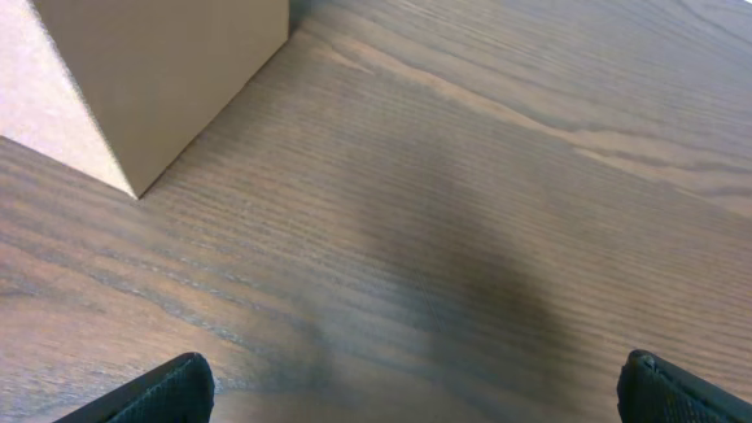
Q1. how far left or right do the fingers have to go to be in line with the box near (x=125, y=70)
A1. Left 9.9 cm.

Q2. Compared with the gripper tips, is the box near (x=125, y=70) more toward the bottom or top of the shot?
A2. Top.

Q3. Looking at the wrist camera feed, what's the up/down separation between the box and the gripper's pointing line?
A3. Up 6.2 cm.

